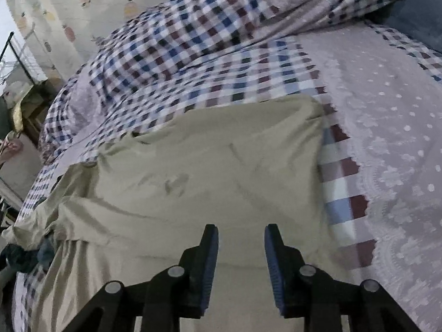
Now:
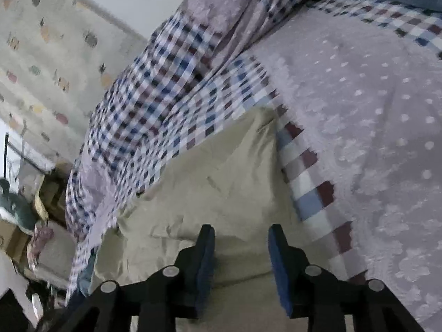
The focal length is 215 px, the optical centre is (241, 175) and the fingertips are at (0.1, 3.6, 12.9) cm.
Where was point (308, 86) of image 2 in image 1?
[359, 98]
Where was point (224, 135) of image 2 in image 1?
[258, 109]
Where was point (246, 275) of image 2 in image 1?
[256, 264]
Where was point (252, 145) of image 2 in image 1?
[294, 132]
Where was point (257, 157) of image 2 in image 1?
[298, 147]
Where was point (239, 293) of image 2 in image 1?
[245, 281]
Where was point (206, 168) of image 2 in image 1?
[229, 134]
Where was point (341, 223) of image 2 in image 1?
[367, 239]
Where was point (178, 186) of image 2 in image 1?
[188, 141]
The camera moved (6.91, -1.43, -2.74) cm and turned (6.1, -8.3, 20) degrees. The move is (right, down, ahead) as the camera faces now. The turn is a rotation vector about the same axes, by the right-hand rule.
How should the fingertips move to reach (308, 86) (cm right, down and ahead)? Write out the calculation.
Same point in image 1: (359, 98)
Lens distortion: too large to triangulate
Depth ≈ 28.0 cm
Right of the camera ≈ 9.6 cm
Down from the camera ≈ -12.8 cm
Offset = (right, down, depth) - fingertips = (9.6, -12.8, 28.0) - (0.1, 3.6, 12.9) = (9.5, -16.4, 15.1) cm
If I closed now, would that point be between the fingertips? no
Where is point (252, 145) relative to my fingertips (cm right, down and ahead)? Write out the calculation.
Same point in image 1: (294, 132)
Lens distortion: small
Corrected for the turn = (294, 132) rotated by (-6.1, 8.3, -20) degrees = (312, 132)
Disparity in x = 312 - 252 = 60 px
Pixels from centre = 312 - 241 = 71 px
Depth = (focal length * move right - pixels from centre * move ahead) / disparity = (215 * 6.91 - 71 * (-2.74)) / 60 = (1485.65 - (-194.54)) / 60 = 1680.19 / 60 = 28.0 cm
Right of the camera = (x - centre x) * depth / focal length = (252 - 241) * 28.0 / 215 = 1.4 cm
Down from the camera = (y - centre y) * depth / focal length = (145 - 175) * 28.0 / 215 = -3.9 cm
Offset = (right, down, depth) - fingertips = (1.4, -3.9, 28.0) - (0.1, 3.6, 12.9) = (1.3, -7.5, 15.1) cm
If I closed now, would that point be between the fingertips? no
